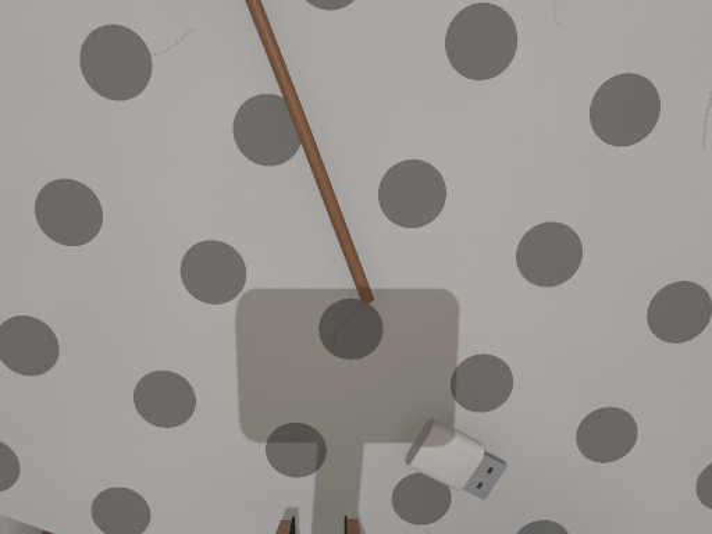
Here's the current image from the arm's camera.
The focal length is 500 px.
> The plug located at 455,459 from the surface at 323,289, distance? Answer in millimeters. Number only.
67
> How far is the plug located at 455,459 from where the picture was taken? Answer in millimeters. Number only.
155
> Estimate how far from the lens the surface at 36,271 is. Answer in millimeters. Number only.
150
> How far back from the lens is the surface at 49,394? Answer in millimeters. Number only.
158
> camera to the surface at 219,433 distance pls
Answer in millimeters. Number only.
161
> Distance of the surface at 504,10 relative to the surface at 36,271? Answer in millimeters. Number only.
155
